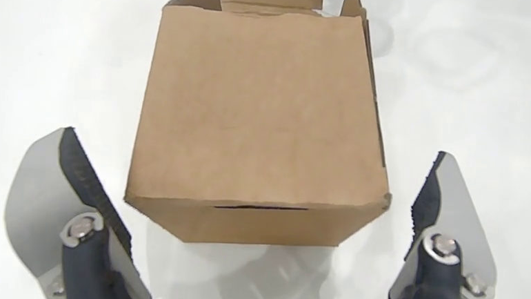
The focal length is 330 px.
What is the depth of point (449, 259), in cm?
8.1
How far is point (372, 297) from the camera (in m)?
0.16
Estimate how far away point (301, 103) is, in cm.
11.0
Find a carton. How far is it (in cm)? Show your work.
Pixel: (261, 114)
Edge pixels: (142, 106), (378, 114)
Size in pixels = √((378 - 142)² + (114 - 106)²) = 236 px
Real size ≈ 7.8 cm
Distance = focal length · real size / size in pixels = 330 · 7.8 / 236 = 10.9 cm
